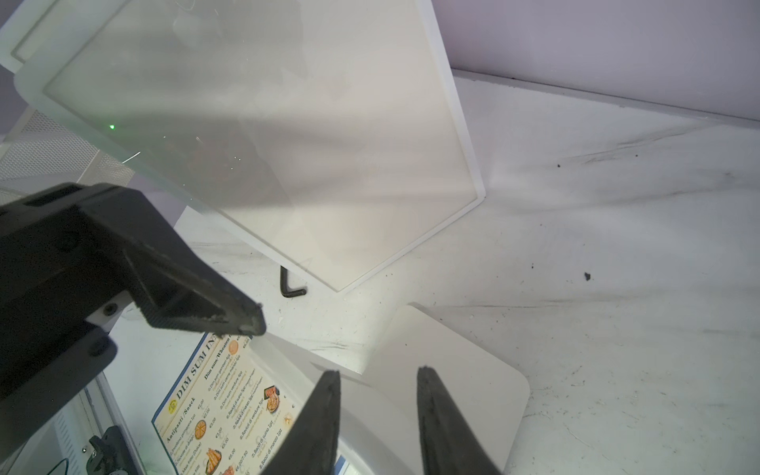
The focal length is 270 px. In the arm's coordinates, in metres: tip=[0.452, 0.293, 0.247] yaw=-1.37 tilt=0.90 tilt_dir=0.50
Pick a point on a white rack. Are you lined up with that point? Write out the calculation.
White rack: pixel (461, 369)
Spot straight below the gripper: (449, 360)
Gap right in the image ≈ 0.012 m
Gap up in the image ≈ -0.008 m
Image right, in the arm's axes = (cos(yaw), sin(yaw)) = (cos(-1.37), sin(-1.37)) = (0.199, -0.980)
Image up, in the arm's axes = (-sin(yaw), cos(yaw)) = (0.980, 0.199)
Move = gap right * image right + gap up * image up = 0.012 * (0.199, -0.980) + (-0.008) * (0.980, 0.199) = (-0.005, -0.013) m
Goal = tip + move = (0.452, 0.293) + (-0.005, -0.013) = (0.447, 0.280) m
Distance to move = sqrt((-0.005)^2 + (-0.013)^2) = 0.014 m
Lined up (within 0.02 m)? 0.014 < 0.02, so yes
